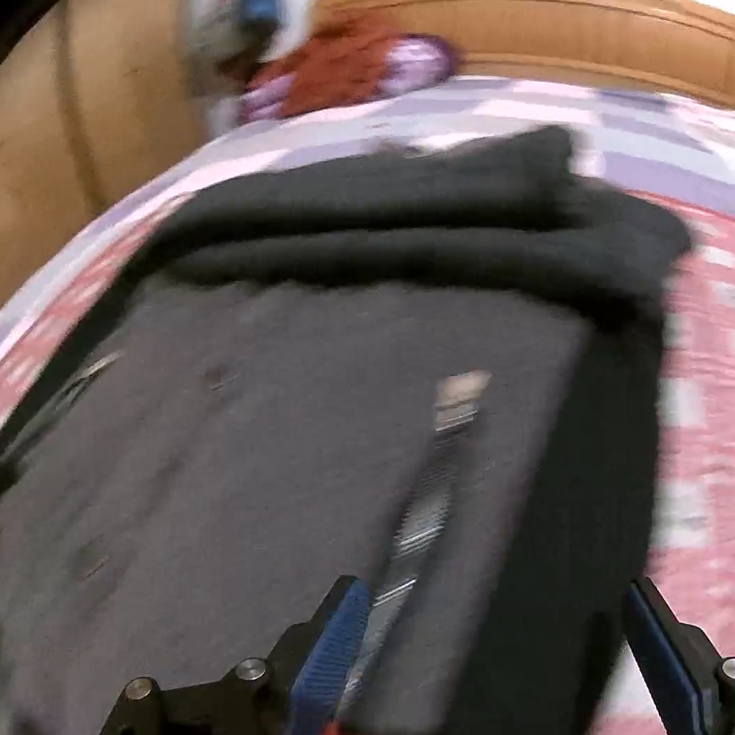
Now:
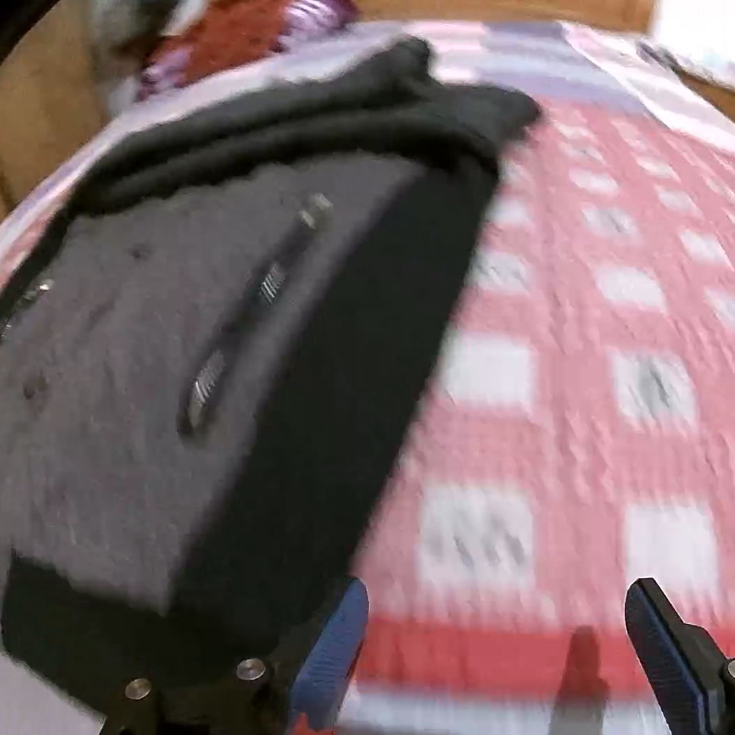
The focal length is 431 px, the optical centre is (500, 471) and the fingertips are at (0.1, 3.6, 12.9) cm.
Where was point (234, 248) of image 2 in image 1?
[360, 415]
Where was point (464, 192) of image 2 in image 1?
[637, 367]
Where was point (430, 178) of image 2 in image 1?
[598, 346]
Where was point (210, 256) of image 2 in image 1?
[327, 413]
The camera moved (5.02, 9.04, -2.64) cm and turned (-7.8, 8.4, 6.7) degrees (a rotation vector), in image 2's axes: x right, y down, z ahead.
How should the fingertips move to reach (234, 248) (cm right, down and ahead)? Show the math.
In image 1: (360, 415)
Lens distortion: too large to triangulate
Depth by eye ~ 18.0 cm
Right of the camera ~ -14.6 cm
Down from the camera ~ -12.3 cm
From the fingertips = (right, down, depth) - fingertips = (-14.6, -12.3, 18.0) - (0.1, 3.6, 12.9) = (-14.7, -15.9, 5.1) cm
If I closed now, would that point be between the fingertips? no
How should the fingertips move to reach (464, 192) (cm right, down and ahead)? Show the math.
In image 1: (637, 367)
Lens distortion: too large to triangulate
Depth by eye ~ 22.9 cm
Right of the camera ~ -2.3 cm
Down from the camera ~ -17.5 cm
From the fingertips = (right, down, depth) - fingertips = (-2.3, -17.5, 22.9) - (0.1, 3.6, 12.9) = (-2.4, -21.1, 10.0) cm
If I closed now, would that point be between the fingertips? no
